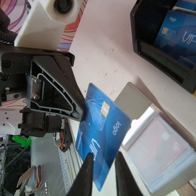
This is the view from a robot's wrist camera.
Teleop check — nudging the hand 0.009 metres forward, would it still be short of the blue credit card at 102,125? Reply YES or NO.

YES.

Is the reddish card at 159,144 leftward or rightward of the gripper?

For the reddish card at 159,144, it's right.

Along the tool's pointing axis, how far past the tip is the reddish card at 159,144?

6.5 centimetres ahead.

